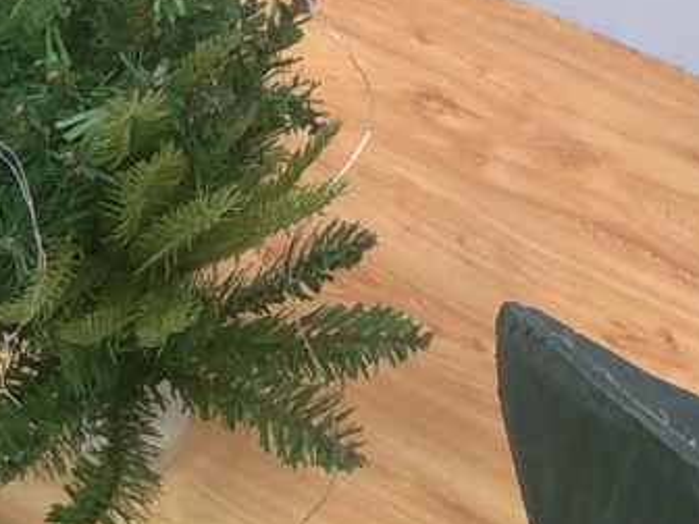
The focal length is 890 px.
> Who's closer to the camera, the point at column 479, row 238 or the point at column 73, row 273?
point at column 73, row 273
> The point at column 340, row 287 and the point at column 383, row 77: which one is nearer to the camera?
point at column 340, row 287
> Is it the point at column 423, row 233 or the point at column 163, row 506 that's farther from the camera?
point at column 423, row 233
> How far does the camera sit from the point at column 304, row 495, in mm? Roughly is fine. Digits only.
554
> If you measured straight from the point at column 479, row 238 to the point at column 163, row 506 with a ruler, what would you get, in mm? Roughly is fine. Digits only.
297
> Between the point at column 73, row 273 and the point at column 423, row 233, what's the distance, in mm? Roughly is fine. Digits only.
434
